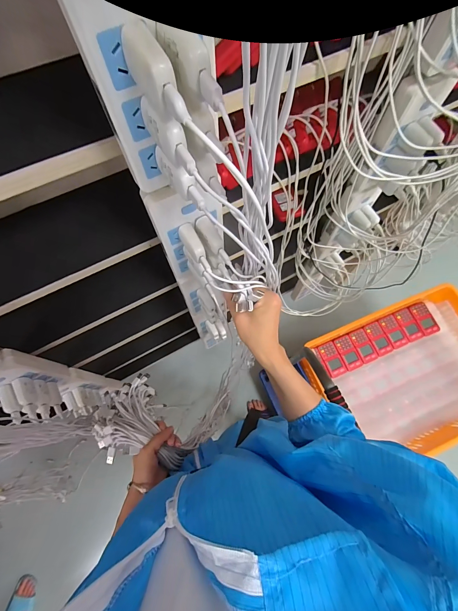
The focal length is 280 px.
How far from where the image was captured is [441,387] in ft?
3.313

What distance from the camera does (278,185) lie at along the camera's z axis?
1.599ft

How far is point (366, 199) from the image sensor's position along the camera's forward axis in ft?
1.996

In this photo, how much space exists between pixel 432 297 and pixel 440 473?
1.050 metres

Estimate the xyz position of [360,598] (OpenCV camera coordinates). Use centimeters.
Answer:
(7.1, 15.8, 15.0)

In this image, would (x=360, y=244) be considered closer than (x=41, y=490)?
Yes

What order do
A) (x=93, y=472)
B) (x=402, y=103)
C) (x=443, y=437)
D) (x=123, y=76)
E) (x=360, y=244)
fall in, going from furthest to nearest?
(x=93, y=472)
(x=443, y=437)
(x=360, y=244)
(x=402, y=103)
(x=123, y=76)

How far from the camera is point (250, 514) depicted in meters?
0.225

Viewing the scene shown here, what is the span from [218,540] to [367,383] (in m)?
0.991

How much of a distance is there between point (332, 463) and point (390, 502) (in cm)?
7.2

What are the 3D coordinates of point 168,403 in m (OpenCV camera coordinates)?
(-0.291, 0.471, 1.340)

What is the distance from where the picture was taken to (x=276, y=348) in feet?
1.361

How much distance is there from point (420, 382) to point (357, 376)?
230 mm

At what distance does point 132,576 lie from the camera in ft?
0.643

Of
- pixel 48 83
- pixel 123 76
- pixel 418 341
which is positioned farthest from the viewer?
pixel 418 341

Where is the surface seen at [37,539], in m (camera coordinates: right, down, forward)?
(-0.809, 0.989, 1.177)

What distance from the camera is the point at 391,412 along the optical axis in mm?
1019

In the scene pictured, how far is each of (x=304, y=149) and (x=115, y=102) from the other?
34.0 cm

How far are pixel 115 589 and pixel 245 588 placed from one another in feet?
0.307

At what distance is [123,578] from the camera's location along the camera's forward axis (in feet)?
0.625

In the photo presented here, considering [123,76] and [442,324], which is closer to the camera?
[123,76]

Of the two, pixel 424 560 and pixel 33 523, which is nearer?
pixel 424 560

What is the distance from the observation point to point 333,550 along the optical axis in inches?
6.63
